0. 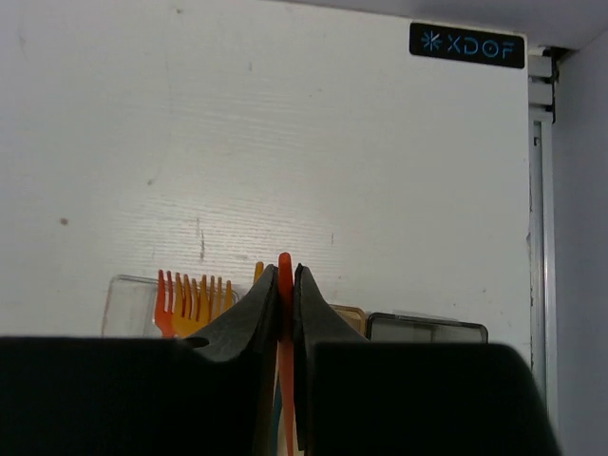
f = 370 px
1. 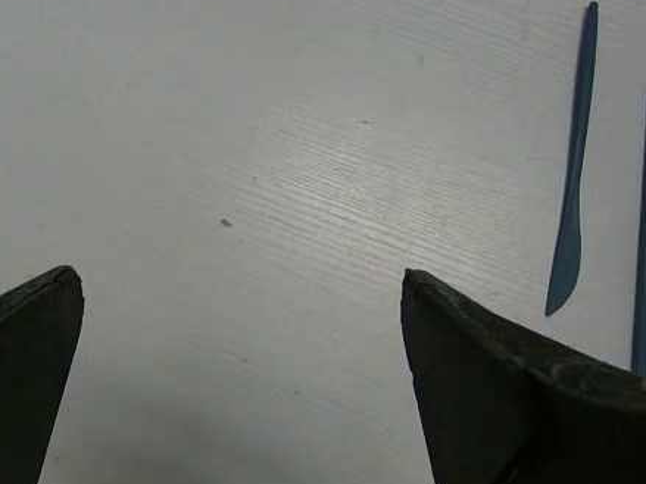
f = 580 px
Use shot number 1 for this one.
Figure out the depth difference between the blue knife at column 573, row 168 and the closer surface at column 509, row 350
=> 251 mm
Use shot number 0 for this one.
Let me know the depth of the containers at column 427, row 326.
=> 302 mm
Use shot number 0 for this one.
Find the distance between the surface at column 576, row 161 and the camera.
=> 340 mm
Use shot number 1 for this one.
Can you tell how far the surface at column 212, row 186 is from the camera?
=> 337 mm
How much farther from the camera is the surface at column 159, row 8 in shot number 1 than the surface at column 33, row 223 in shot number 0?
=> 55 mm
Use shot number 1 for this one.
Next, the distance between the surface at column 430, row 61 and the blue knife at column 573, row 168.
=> 103 mm
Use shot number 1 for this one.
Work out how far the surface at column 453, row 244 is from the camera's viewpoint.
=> 339 mm
